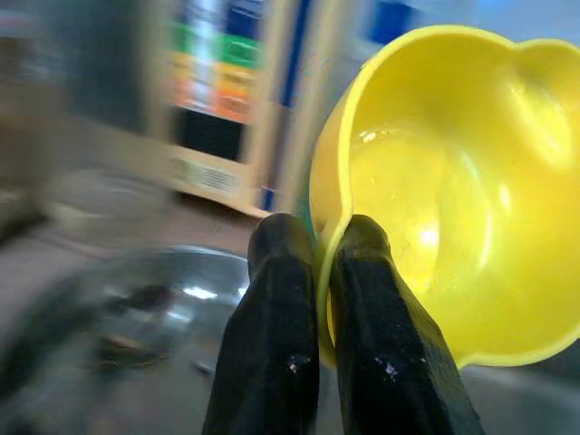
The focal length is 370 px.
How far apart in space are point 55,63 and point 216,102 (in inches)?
4.01

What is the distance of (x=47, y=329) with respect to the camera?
0.174 meters

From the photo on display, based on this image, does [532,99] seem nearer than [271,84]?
Yes

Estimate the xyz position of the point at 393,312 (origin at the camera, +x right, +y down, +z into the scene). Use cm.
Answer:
(1.8, 1.6, 6.2)

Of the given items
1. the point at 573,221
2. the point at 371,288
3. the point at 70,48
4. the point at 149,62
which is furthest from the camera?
the point at 149,62

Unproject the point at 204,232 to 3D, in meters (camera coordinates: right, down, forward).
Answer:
(-0.073, 0.013, 0.306)

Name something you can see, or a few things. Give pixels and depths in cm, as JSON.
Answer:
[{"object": "yellow bowl", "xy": [453, 181], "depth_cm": 16.2}]

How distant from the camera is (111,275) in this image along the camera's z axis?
0.676 feet

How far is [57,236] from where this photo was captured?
268mm

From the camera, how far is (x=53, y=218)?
0.886 feet

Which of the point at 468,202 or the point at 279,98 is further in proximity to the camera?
the point at 279,98

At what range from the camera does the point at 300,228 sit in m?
0.089

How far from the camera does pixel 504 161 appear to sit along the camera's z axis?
0.519 ft

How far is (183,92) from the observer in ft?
0.902

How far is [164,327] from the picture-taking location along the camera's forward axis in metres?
0.206

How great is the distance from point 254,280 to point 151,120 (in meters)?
0.232

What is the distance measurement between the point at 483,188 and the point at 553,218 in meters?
0.029

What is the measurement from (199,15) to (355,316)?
25.3 centimetres
